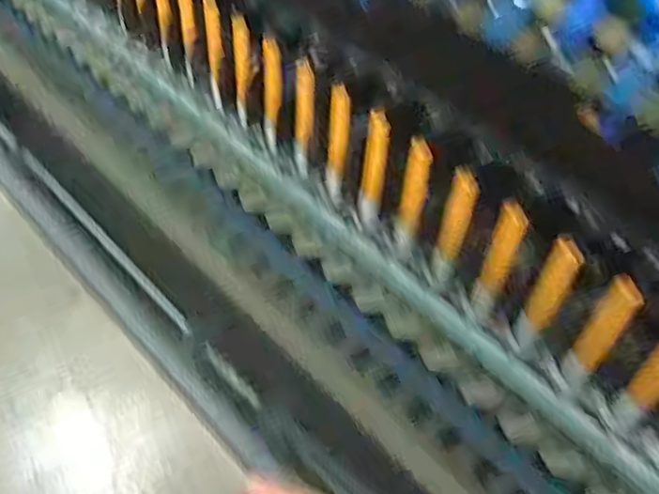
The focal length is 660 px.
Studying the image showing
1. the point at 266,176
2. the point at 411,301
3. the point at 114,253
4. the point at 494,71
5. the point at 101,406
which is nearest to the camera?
the point at 494,71

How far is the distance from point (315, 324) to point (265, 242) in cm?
16.3

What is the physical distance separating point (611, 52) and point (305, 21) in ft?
1.337

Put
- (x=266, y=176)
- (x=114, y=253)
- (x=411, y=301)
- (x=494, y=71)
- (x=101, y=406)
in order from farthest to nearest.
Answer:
(x=114, y=253) > (x=101, y=406) > (x=266, y=176) > (x=411, y=301) > (x=494, y=71)

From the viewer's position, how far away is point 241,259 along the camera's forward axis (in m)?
1.213

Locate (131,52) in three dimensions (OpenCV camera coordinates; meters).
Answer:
(-0.350, -0.345, 1.173)

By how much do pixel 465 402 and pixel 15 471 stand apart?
1044mm

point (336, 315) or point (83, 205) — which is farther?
point (83, 205)

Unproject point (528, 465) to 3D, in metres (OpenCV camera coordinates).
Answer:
(0.262, 0.286, 0.869)

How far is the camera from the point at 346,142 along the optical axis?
88.9 cm

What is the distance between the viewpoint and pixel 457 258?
2.743 feet

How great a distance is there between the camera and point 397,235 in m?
0.895

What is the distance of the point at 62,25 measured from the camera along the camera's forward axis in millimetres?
1349

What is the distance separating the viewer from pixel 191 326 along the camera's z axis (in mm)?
1591

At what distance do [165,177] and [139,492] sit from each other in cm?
69.5

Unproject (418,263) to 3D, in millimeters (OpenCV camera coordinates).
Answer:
(119, 22, 888)

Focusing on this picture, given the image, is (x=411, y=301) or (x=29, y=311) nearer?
(x=411, y=301)

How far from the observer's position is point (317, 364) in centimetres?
119.5

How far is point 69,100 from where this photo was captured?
1518 mm

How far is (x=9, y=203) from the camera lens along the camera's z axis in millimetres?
1840

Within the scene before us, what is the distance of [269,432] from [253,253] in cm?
44.0

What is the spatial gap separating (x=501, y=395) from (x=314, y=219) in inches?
14.44

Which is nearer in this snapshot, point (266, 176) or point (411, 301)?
point (411, 301)
